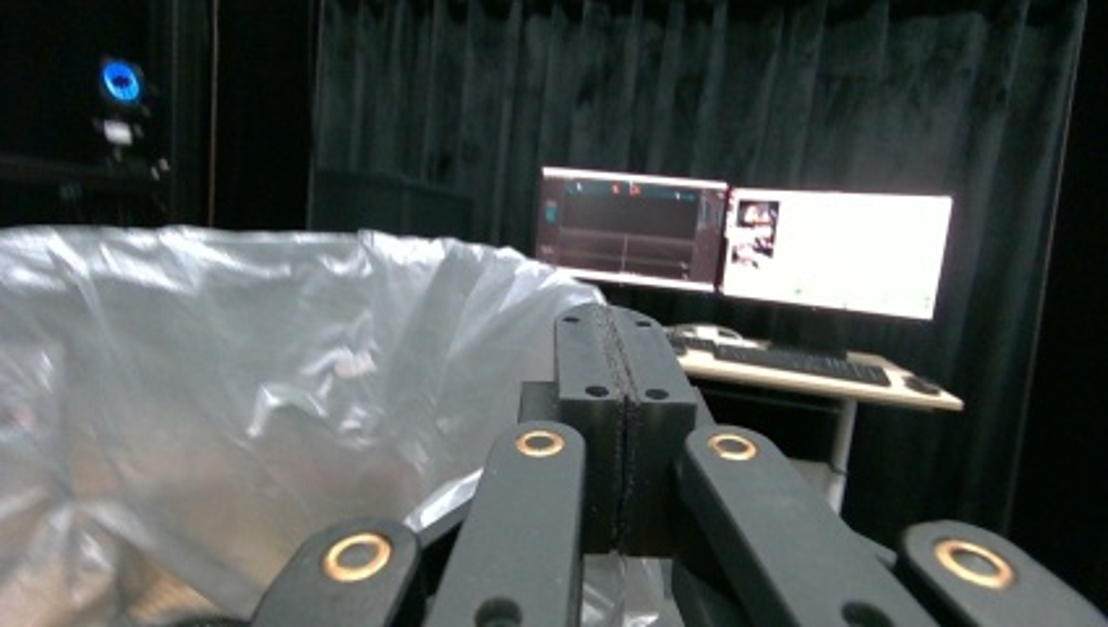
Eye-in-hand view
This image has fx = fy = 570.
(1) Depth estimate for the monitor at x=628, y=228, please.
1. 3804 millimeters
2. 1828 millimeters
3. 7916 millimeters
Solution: 2. 1828 millimeters
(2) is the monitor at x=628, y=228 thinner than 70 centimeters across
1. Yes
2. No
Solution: 1. Yes
